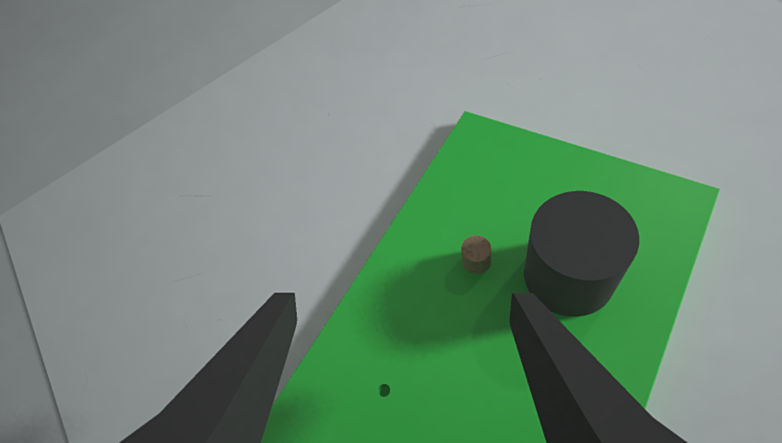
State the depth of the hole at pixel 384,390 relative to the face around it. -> ~0.004 m.
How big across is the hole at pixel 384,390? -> ~0.005 m.
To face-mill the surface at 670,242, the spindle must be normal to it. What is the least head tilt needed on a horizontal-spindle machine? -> ~90 deg.
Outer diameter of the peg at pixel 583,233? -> ~0.035 m.
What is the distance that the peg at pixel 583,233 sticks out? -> ~0.035 m.
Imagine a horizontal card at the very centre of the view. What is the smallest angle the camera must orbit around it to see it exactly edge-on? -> ~58 deg.
